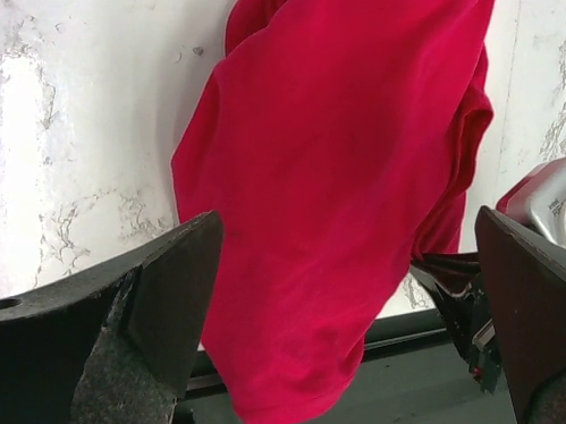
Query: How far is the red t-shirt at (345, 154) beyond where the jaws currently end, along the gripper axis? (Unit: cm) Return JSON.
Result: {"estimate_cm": 7.5}
